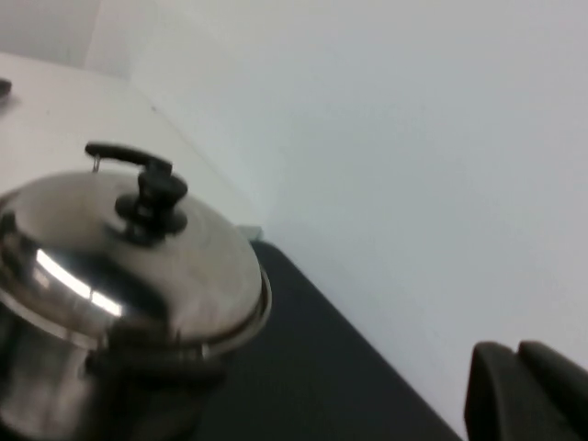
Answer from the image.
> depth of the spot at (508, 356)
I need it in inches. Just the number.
4.2
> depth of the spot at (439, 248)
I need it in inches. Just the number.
25.8
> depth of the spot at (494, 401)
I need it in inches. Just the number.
3.7
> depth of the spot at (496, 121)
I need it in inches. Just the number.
23.5
